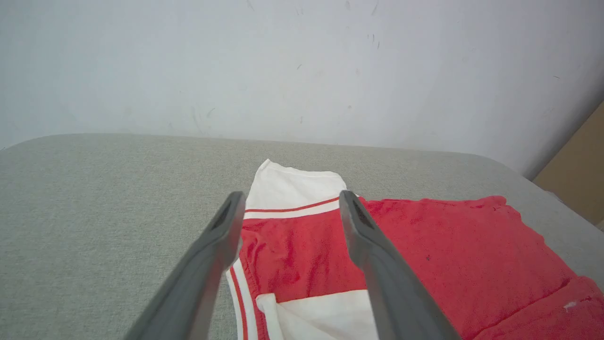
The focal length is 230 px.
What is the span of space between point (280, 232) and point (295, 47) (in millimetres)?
420

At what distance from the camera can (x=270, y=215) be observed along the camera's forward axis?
0.274 m

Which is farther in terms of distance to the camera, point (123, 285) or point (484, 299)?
point (484, 299)

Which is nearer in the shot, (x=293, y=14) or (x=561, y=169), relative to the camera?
(x=293, y=14)

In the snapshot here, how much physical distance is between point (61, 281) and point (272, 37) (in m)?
0.499

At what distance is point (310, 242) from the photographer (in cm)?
25.2

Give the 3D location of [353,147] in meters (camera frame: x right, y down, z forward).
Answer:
(0.111, -0.036, 0.488)

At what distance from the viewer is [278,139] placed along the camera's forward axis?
0.642m

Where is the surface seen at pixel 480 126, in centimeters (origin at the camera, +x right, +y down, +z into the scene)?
(59.1, -12.8, 74.8)

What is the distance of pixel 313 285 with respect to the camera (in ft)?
0.701

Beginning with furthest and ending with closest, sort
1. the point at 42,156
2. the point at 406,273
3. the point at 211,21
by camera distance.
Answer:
the point at 211,21 → the point at 42,156 → the point at 406,273

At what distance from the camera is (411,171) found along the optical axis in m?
0.432

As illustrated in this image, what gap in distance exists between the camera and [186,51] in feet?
1.560

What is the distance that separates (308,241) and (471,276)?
0.189 metres

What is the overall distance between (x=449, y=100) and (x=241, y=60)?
0.588 meters

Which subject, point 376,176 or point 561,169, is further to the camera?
point 561,169

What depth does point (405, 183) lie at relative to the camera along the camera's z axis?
15.39 inches

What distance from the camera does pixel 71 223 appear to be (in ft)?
0.778

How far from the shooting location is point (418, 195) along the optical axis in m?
0.364

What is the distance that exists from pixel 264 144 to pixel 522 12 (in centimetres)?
72.3

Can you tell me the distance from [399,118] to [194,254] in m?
0.703

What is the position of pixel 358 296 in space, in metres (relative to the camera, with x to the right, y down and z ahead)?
(0.052, 0.118, 0.208)

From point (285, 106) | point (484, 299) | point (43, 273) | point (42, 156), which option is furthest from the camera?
point (285, 106)
